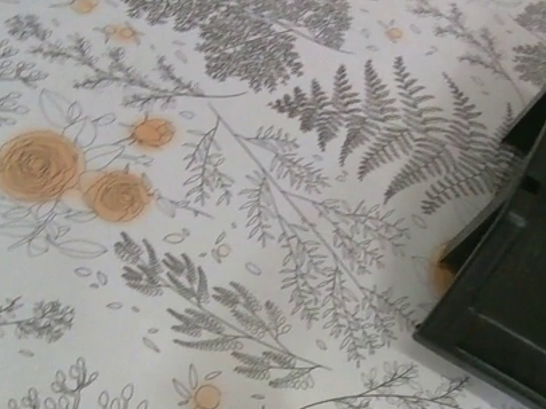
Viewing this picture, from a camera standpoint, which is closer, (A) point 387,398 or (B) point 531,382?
(B) point 531,382

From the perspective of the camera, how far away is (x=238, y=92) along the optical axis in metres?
0.292

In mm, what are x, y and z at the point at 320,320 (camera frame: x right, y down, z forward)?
(22, 54, 237)

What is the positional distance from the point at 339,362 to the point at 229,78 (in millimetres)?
165

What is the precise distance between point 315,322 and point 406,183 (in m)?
0.093

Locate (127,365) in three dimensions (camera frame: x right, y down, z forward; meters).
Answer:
(-0.061, 0.068, 0.220)

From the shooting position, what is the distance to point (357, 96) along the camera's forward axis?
30.0cm

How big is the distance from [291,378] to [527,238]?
14.6cm

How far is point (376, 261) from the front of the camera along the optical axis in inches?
9.98

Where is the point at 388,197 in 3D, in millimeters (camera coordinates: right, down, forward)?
(61, -4, 271)

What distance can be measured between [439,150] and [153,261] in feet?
0.542

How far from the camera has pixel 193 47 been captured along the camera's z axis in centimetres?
30.3

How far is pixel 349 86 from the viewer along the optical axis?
30.3cm

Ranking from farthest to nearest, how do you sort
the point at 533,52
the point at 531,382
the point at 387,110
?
the point at 533,52
the point at 387,110
the point at 531,382

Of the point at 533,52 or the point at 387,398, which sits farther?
the point at 533,52

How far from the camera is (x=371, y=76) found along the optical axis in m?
0.308

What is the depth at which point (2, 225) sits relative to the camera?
0.244 metres

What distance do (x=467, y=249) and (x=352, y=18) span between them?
0.170m

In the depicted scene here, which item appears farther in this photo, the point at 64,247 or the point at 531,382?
the point at 64,247

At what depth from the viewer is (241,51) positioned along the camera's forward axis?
305 millimetres

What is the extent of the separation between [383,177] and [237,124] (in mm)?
82

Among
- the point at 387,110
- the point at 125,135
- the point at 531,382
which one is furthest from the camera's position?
the point at 387,110

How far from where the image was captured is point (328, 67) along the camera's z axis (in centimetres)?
30.7
